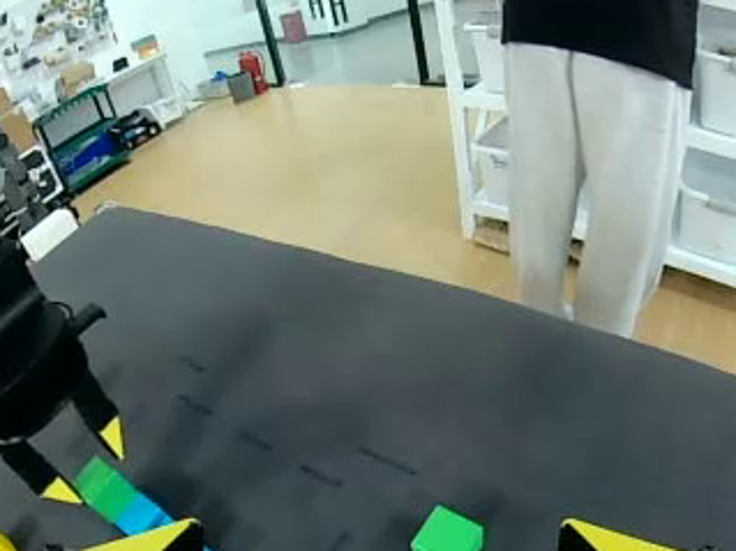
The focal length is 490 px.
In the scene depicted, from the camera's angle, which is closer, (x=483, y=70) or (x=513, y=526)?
(x=513, y=526)

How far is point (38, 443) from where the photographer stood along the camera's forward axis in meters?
0.393

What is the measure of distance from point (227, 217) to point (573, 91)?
179.8 centimetres

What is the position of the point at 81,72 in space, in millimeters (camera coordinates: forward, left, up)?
(3126, 2228, 1686)

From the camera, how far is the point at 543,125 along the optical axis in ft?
2.586

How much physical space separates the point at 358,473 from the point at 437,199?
1771 mm

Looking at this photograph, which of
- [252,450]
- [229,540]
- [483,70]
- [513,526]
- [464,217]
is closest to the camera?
[513,526]

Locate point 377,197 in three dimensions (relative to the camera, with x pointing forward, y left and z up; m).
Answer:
(2.100, -0.037, 0.341)

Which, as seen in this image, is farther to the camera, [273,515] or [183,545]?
[273,515]

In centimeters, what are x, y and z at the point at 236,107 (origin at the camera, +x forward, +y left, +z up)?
(382.1, 109.3, 143.3)

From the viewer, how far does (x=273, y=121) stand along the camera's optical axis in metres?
3.254

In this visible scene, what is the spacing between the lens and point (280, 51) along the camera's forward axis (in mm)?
3833

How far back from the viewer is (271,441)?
34.8 centimetres

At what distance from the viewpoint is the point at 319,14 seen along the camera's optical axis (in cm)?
345.9

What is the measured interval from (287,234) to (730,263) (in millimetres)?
1627

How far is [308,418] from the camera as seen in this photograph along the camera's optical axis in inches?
14.13

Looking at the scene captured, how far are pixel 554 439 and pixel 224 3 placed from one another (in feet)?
14.538

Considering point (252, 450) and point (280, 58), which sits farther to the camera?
point (280, 58)

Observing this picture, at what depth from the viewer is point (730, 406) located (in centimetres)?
28.2

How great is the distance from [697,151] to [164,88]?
3922mm

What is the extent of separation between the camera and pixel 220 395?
1.297 ft

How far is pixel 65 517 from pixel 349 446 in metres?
0.259

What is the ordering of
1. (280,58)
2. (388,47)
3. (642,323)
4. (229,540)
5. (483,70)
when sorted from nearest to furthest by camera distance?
(229,540)
(642,323)
(483,70)
(388,47)
(280,58)
